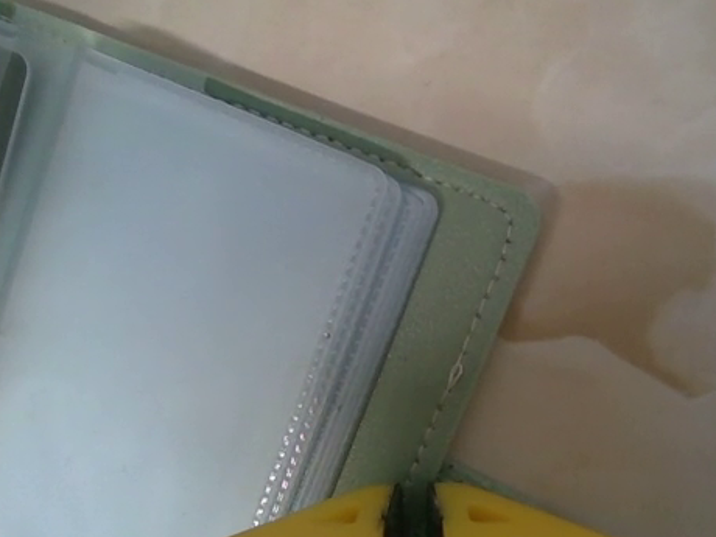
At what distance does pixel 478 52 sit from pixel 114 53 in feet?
0.212

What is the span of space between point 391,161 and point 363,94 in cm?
1.2

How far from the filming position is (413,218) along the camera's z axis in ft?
0.304

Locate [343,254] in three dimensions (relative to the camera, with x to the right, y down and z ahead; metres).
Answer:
(-0.002, -0.002, 0.096)

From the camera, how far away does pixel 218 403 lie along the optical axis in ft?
0.338

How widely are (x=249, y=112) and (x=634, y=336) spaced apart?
0.229 ft

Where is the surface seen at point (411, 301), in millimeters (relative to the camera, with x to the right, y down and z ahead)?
(8, 5, 94)

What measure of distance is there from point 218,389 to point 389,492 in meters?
0.035

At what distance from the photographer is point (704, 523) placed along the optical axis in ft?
0.266

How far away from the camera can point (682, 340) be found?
0.268 feet

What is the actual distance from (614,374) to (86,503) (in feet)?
0.307

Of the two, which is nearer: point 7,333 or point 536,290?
point 536,290

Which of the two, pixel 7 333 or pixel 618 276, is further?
pixel 7 333

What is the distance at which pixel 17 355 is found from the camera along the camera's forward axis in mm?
116

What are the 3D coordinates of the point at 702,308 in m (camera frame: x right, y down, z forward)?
(0.048, 0.006, 0.081)

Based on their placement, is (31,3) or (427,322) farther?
(31,3)

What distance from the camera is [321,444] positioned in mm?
98

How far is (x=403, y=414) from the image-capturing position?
0.095 meters

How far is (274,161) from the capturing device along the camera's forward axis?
100 mm

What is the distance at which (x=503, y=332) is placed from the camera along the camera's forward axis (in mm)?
90

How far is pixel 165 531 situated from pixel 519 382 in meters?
0.066
